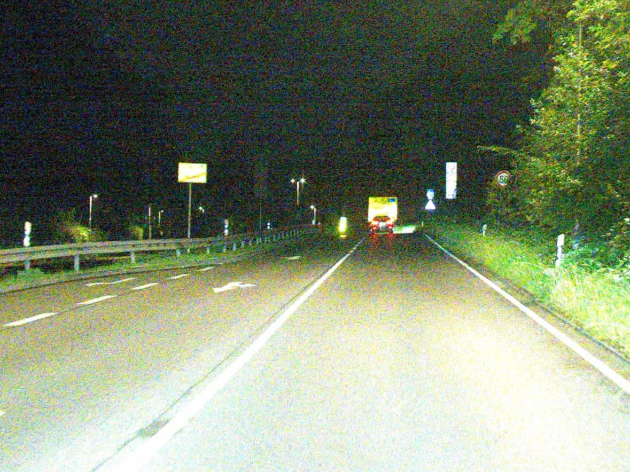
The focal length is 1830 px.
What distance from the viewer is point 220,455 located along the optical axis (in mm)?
11293

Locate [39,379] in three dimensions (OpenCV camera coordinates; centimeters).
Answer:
(-249, 129, 1665)

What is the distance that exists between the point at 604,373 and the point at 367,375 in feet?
7.41

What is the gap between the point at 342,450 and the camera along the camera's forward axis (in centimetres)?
1163

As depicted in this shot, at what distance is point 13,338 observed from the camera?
22346 mm

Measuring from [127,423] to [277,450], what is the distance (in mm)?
1722

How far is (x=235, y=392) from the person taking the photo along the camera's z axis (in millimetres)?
15149

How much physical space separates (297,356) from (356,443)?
7.08 meters

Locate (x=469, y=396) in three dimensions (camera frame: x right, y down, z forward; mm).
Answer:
(1257, 1306, 14884)

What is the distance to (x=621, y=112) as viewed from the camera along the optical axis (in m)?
30.2

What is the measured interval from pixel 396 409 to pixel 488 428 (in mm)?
1314

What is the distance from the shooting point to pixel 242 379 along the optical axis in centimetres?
1645

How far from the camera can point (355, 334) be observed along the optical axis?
22.2 metres

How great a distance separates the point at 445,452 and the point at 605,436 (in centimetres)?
142

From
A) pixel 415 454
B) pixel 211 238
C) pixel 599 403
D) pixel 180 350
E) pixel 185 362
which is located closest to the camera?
pixel 415 454

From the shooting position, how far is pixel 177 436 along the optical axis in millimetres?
12236

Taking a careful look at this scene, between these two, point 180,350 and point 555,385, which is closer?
point 555,385

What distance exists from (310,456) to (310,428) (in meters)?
1.46

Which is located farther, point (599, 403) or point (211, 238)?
point (211, 238)

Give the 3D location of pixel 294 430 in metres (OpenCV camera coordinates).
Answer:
(-0.14, 1.33, 12.59)

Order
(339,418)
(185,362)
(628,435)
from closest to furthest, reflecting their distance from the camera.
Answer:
(628,435) < (339,418) < (185,362)

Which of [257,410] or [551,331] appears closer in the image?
[257,410]

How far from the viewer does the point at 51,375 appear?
16.9 m
